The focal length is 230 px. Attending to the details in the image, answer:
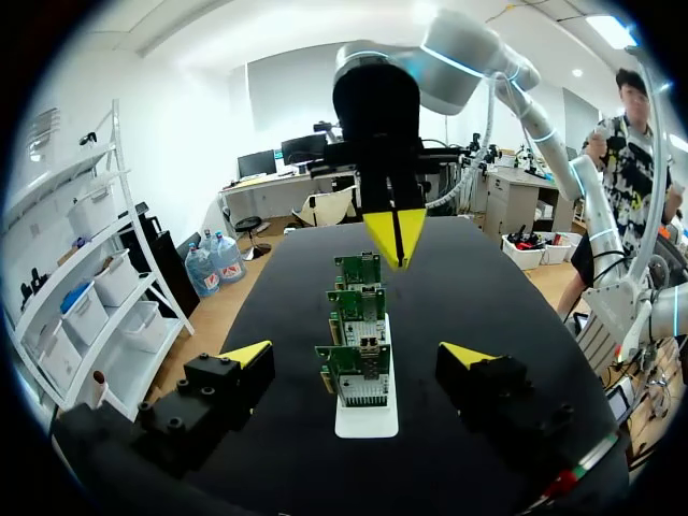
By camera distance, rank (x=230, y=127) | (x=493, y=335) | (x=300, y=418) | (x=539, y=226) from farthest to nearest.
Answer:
(x=230, y=127) → (x=539, y=226) → (x=493, y=335) → (x=300, y=418)

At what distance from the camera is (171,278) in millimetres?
1358

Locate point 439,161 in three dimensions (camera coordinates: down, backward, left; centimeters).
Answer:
(-9.0, -17.7, -7.5)

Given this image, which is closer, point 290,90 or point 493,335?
point 493,335

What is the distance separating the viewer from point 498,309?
378 mm

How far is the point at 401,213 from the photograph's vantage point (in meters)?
0.15

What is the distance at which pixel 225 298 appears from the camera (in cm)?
170.2

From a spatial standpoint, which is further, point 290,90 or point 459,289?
point 290,90

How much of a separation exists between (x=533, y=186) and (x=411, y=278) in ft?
6.42

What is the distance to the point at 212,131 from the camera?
2.11 metres

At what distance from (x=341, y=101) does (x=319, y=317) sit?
368mm

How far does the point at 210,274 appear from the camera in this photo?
1.71 meters

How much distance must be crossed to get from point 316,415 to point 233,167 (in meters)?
3.35

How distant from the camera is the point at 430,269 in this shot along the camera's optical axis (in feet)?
1.71

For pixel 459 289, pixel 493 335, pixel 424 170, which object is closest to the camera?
pixel 424 170

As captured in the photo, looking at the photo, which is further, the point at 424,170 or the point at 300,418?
the point at 300,418

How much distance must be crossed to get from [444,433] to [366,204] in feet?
0.92

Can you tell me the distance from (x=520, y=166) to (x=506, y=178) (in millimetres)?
1214

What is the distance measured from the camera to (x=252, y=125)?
2.57 m

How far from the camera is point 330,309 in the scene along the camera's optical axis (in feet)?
1.45

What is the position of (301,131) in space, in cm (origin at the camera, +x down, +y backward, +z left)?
(-179.5, -267.3, 72.5)

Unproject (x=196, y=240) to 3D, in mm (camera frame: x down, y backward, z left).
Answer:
(-238, -1977, 1685)

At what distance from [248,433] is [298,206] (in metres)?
3.19
